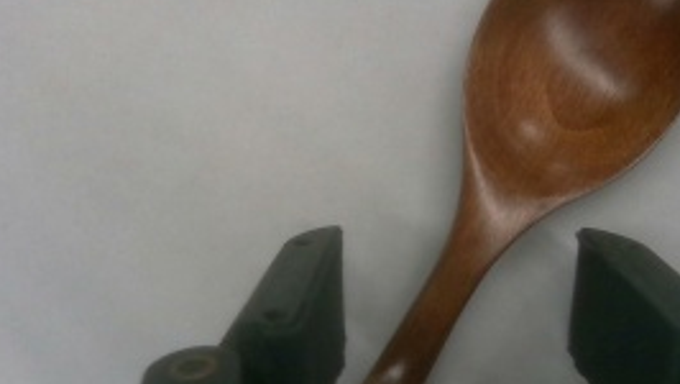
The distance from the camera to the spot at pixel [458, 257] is 102 millimeters.
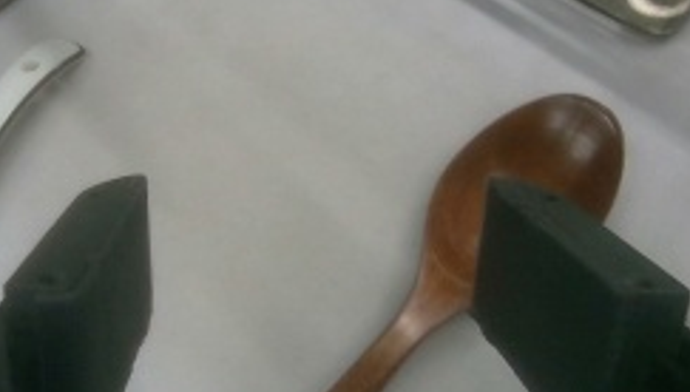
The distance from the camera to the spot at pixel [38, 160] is 188 millimeters.
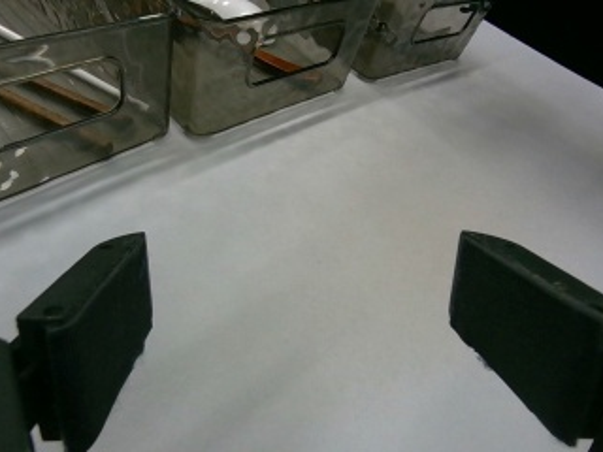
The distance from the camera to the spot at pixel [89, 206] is 202 millimeters.
